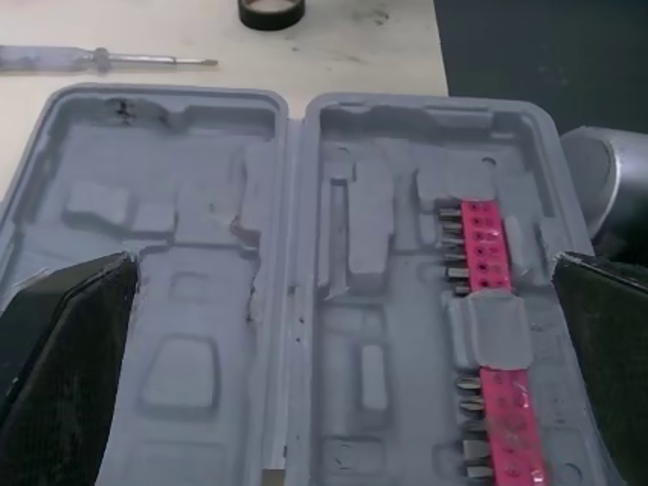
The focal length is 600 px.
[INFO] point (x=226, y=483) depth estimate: 7.9 inches
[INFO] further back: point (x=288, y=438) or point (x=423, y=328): Point (x=423, y=328)
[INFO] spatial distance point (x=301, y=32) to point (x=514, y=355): 8.9 inches
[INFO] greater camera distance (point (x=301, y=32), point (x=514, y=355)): Point (x=301, y=32)
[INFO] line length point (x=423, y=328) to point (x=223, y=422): 3.2 inches
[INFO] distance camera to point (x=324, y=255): 9.6 inches
